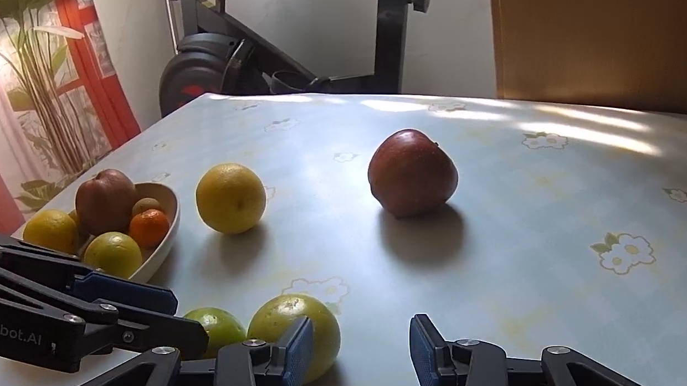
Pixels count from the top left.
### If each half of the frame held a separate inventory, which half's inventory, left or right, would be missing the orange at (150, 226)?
Right.

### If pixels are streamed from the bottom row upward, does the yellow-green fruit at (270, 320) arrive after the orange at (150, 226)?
No.

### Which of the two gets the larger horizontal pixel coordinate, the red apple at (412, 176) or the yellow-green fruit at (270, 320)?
The red apple.

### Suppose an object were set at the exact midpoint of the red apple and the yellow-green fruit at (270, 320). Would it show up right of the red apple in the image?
No.

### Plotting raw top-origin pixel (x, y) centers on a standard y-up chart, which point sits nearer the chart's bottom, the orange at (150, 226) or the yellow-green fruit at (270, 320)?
The orange.

